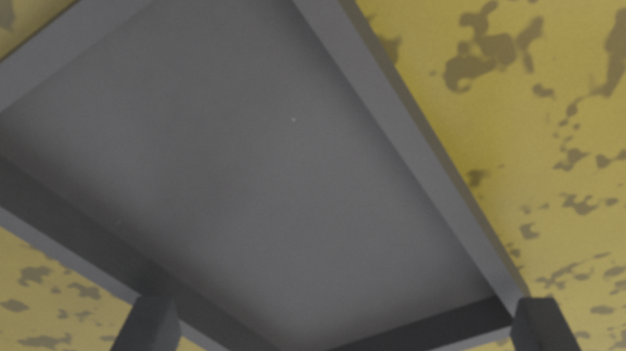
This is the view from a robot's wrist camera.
If I'm looking through this camera, how far away is the spot at pixel column 587, row 332?
1. 0.110 meters 2. 0.162 meters
=> 2. 0.162 meters
Distance of the spot at pixel column 225, row 121 from the lens?
1. 0.326 meters 2. 0.102 meters 3. 0.221 meters 4. 0.150 meters
=> 2. 0.102 meters
Compared with the spot at pixel column 467, row 93, is the spot at pixel column 342, row 303 farther from the camera?
1. Yes 2. No
=> 1. Yes
Say the depth of the tray at column 232, row 162.
1. 0.109 meters 2. 0.068 meters
=> 1. 0.109 meters
How far does the camera sit from the spot at pixel column 42, row 306?
1. 0.436 meters 2. 0.156 meters 3. 0.094 meters 4. 0.261 meters
=> 2. 0.156 meters
